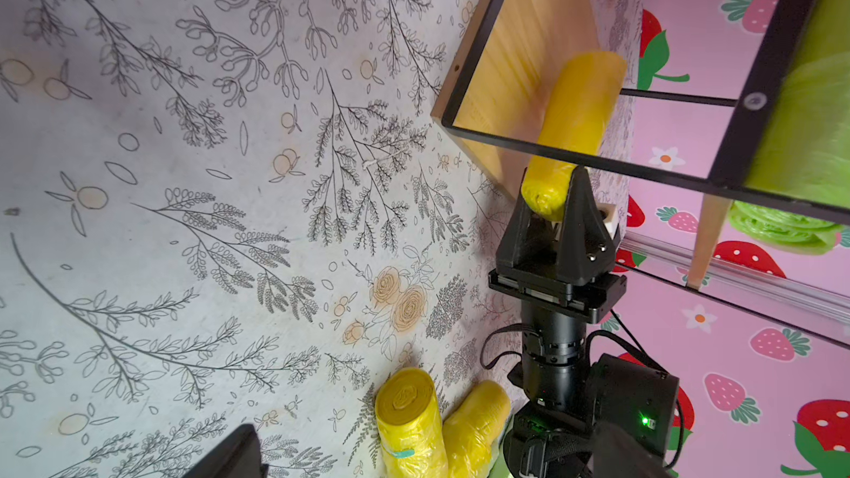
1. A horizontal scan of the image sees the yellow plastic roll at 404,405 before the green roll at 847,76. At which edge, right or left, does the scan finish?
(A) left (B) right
(B)
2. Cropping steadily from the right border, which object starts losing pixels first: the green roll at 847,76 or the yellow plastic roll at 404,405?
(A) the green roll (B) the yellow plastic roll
(A)
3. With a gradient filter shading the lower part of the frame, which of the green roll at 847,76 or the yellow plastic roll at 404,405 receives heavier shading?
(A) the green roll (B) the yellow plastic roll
(B)
